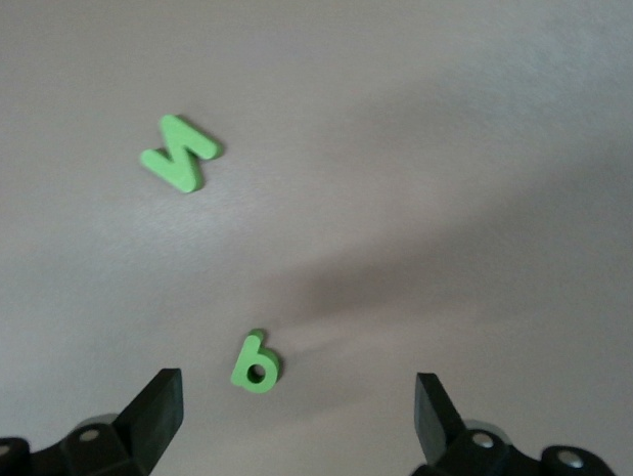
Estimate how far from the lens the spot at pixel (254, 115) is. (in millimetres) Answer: Approximately 204 millimetres.
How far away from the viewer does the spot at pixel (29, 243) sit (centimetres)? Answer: Approximately 22.7 centimetres.
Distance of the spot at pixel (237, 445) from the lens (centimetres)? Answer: Approximately 23.7 centimetres.
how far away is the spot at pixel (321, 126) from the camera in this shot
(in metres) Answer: Approximately 0.202 metres.
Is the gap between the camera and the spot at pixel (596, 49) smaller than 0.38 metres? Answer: Yep.
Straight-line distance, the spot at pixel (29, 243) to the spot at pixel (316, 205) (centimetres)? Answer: Approximately 16.6 centimetres.
